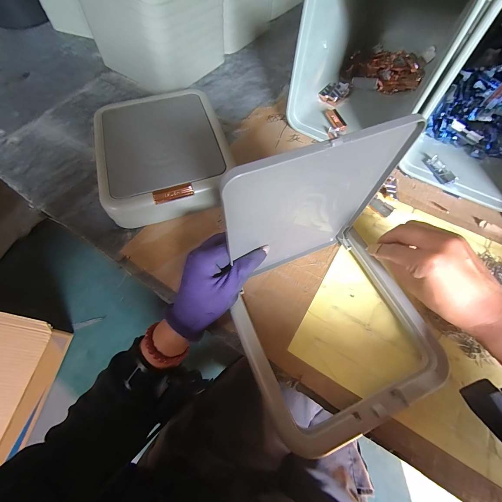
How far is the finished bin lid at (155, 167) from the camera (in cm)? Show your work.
Endpoints: (95, 161), (234, 161)
Real size: about 23.8 cm
Size in pixels = 234 - 95 = 139 px
Focal length: about 250 px
Distance = focal length * real size / size in pixels = 250 * 23.8 / 139 = 42.8 cm
